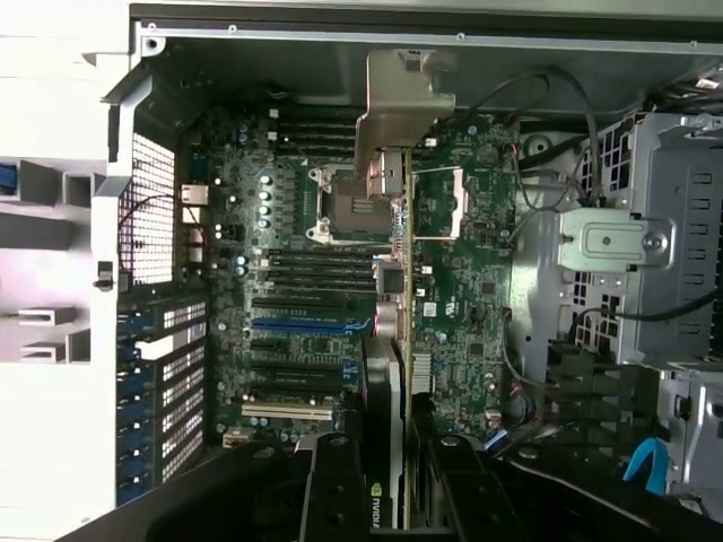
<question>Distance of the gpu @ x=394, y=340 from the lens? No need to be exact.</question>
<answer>Relative to the camera, the gpu @ x=394, y=340 sits at a depth of 16cm.</answer>
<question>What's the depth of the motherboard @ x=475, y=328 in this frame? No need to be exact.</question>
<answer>As far as I can tell, the motherboard @ x=475, y=328 is 42cm from the camera.</answer>
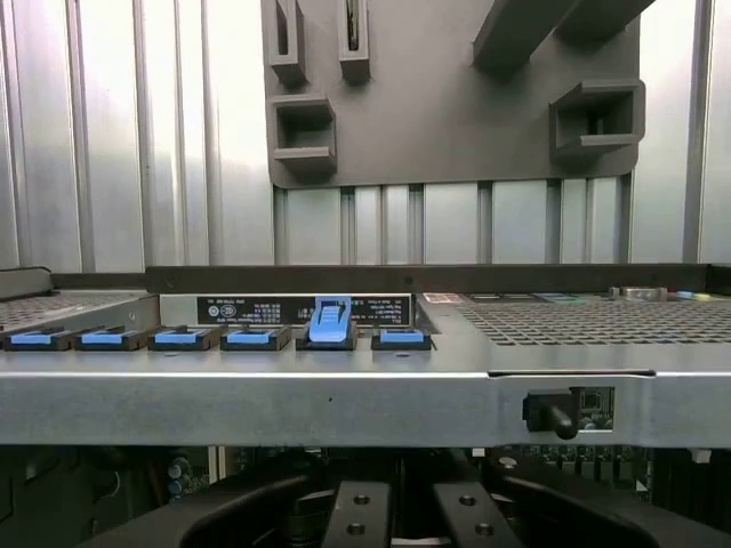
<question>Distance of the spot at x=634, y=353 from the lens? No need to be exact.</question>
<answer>Relative to the camera, the spot at x=634, y=353 sits at a depth of 11cm.</answer>
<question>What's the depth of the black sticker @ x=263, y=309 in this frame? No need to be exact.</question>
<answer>As far as I can tell, the black sticker @ x=263, y=309 is 26cm from the camera.</answer>
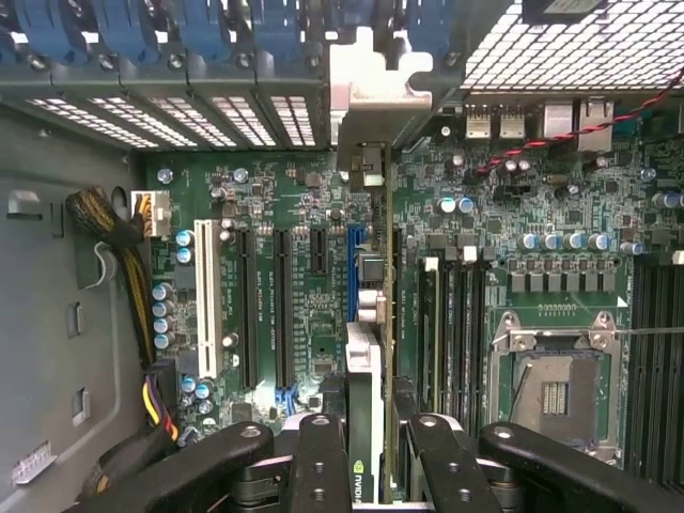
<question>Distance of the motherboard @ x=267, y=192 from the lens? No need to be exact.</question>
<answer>Relative to the camera, the motherboard @ x=267, y=192 sits at a depth of 24cm.</answer>
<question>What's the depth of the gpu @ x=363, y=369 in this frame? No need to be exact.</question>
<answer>As far as I can tell, the gpu @ x=363, y=369 is 13cm from the camera.</answer>
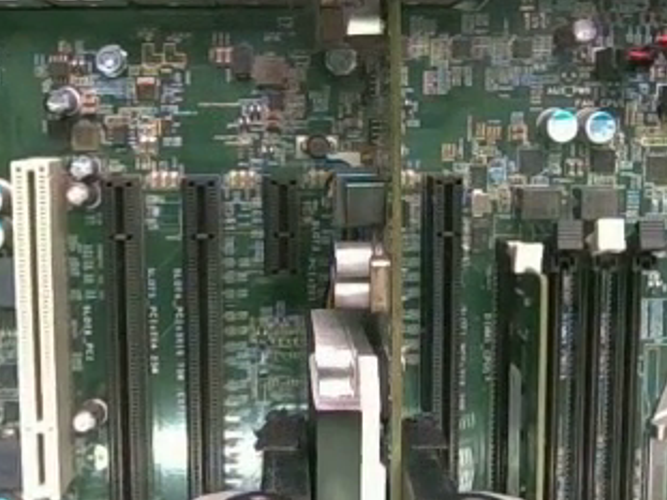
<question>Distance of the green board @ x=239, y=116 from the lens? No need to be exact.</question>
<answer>Relative to the camera, the green board @ x=239, y=116 sits at a depth of 22cm.</answer>
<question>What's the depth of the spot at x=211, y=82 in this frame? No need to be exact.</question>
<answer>As far as I can tell, the spot at x=211, y=82 is 21cm from the camera.</answer>
